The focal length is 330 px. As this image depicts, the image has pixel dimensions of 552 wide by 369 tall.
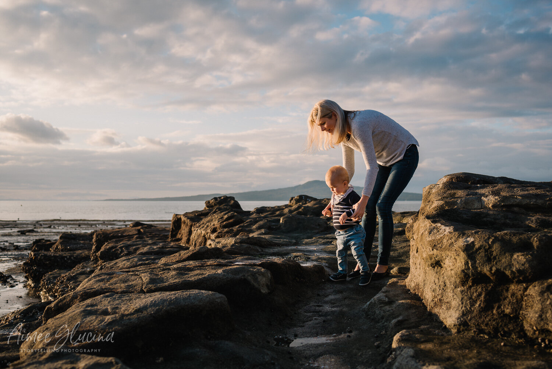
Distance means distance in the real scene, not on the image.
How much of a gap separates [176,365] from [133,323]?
1.50 feet

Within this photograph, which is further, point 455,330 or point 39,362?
point 455,330

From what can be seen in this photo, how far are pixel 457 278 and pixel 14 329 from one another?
19.6ft

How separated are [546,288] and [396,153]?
239 centimetres

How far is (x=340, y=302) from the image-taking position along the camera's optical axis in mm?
4055

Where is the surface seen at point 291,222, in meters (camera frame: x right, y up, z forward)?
(0.49, -1.20, 10.52)

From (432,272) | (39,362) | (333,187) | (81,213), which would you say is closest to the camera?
(39,362)

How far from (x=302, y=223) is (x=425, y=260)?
24.3 ft

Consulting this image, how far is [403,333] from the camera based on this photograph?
8.44 ft

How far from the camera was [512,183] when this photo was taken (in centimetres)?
520

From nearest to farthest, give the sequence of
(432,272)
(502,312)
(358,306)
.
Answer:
(502,312) < (432,272) < (358,306)

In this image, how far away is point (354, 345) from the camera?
2.85 metres

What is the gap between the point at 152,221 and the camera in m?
44.5

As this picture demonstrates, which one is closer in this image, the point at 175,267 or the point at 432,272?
the point at 432,272

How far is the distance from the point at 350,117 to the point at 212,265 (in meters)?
2.65

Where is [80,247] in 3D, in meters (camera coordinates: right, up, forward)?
(-8.60, -2.77, 14.75)

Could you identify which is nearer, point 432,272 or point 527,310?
point 527,310

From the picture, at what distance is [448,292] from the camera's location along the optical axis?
2.74m

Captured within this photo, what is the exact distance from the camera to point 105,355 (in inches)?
89.5

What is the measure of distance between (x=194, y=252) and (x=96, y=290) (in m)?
1.82

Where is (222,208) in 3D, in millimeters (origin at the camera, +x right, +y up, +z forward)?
(-2143, -972, 13406)

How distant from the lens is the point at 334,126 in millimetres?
4219

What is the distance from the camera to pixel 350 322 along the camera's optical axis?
3441 mm
